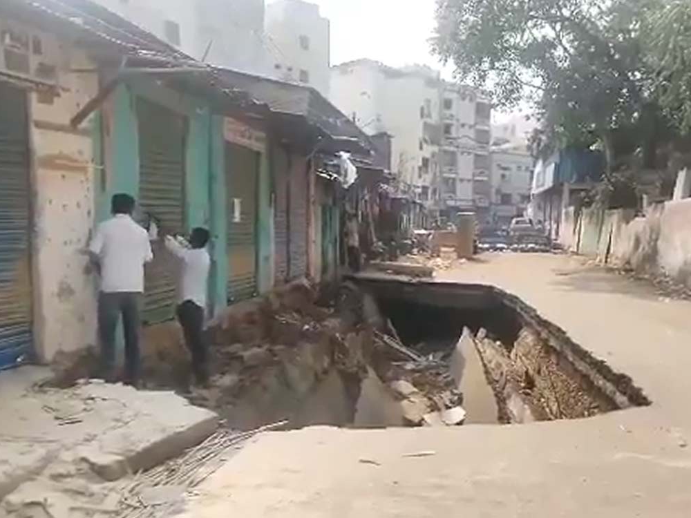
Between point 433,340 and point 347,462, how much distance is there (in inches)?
529

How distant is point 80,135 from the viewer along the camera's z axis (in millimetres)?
6775

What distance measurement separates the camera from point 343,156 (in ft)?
55.6

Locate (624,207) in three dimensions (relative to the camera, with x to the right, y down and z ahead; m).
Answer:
(9.84, -1.82, 26.64)

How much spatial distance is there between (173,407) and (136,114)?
360 centimetres

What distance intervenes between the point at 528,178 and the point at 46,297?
231ft

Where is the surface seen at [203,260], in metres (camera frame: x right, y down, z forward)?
(-1.45, 0.02, 7.93)

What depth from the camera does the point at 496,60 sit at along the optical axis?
25.4 metres

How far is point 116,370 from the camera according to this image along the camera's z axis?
281 inches

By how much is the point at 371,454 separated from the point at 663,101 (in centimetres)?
1777

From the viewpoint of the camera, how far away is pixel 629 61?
2457 cm

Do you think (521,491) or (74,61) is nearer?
(521,491)

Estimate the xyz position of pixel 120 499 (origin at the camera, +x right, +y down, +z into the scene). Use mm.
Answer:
(-1158, 1239, 4021)

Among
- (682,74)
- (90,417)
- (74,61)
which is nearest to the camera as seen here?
(90,417)

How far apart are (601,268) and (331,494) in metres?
21.6

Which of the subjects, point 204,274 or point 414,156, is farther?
point 414,156

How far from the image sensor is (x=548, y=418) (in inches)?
385

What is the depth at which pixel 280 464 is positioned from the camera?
14.7ft

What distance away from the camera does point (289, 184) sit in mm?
14100

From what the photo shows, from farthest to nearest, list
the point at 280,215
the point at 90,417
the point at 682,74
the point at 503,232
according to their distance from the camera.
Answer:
the point at 503,232
the point at 682,74
the point at 280,215
the point at 90,417

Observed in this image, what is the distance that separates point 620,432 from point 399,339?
1188cm

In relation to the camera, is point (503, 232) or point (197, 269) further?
point (503, 232)

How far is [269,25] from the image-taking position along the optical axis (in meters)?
44.6
